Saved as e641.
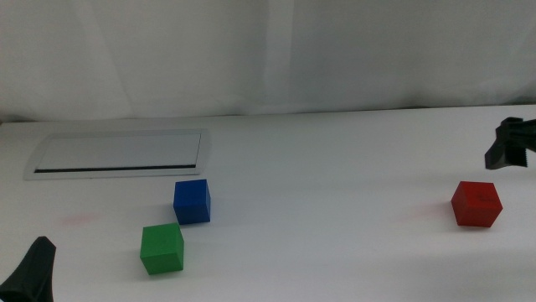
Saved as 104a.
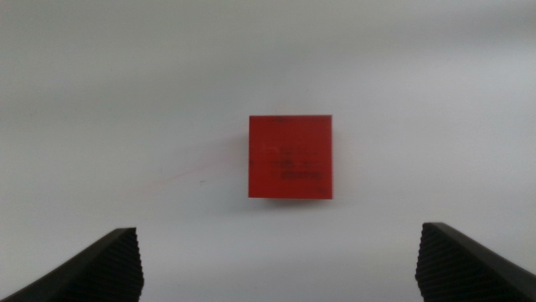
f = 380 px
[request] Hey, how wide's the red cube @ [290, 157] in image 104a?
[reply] About 0.050m.
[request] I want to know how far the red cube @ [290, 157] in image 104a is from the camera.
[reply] About 0.231m.
